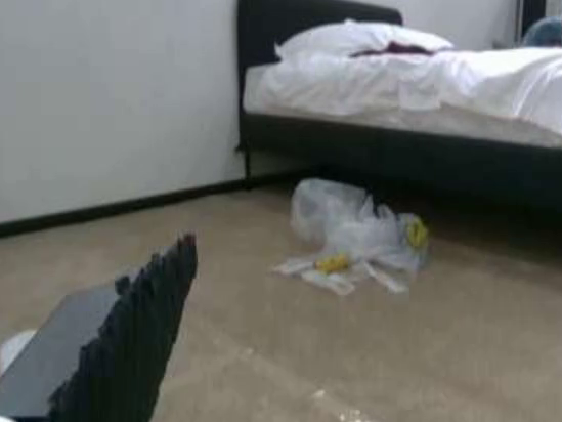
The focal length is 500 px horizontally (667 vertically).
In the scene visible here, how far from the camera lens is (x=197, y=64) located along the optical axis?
2.658 metres

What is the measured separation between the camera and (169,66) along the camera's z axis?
100.75 inches

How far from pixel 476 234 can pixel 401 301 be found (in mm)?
751

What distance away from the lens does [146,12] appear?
8.096 ft

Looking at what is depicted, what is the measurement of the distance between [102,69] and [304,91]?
2.915 feet

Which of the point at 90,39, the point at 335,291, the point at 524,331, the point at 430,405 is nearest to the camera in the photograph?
the point at 430,405

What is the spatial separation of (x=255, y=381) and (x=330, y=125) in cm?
139.4

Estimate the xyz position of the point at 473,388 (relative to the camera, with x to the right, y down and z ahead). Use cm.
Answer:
(42.1, 29.2, 102.6)

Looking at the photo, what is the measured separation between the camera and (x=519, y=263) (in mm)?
1691

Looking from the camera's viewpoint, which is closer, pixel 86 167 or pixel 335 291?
pixel 335 291

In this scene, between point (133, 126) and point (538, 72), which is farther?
point (133, 126)

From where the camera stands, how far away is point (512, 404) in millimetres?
970

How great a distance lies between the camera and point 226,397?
1.065m

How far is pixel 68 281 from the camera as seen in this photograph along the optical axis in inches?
67.31

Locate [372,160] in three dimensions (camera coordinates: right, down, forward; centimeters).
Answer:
(40.7, -16.7, 218.4)

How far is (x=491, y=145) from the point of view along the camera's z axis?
172.9 cm

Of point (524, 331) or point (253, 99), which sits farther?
point (253, 99)

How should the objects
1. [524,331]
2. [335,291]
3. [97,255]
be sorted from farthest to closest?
[97,255] > [335,291] > [524,331]

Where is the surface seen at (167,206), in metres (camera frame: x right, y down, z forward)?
(-0.538, -0.011, 2.550)

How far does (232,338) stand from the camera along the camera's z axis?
4.285 feet

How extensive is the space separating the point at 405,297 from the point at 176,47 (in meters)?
1.615

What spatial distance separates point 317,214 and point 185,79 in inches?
43.21

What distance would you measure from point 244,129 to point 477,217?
4.304ft
